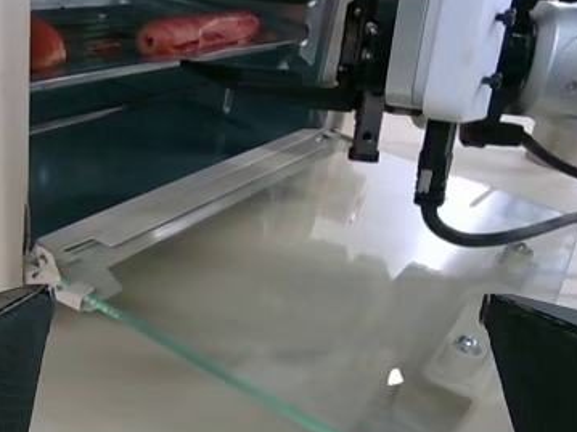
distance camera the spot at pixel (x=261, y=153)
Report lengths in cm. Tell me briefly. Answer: It's about 35.6 centimetres away.
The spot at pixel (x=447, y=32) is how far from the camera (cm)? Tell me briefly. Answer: Estimated at 25.1 centimetres.
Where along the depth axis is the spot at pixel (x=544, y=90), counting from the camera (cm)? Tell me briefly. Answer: Approximately 27.8 centimetres.
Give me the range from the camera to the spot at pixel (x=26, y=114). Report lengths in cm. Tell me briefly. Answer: Approximately 18.3 centimetres.
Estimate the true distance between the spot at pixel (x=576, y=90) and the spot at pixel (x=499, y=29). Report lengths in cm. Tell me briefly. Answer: The distance is about 4.5 centimetres.
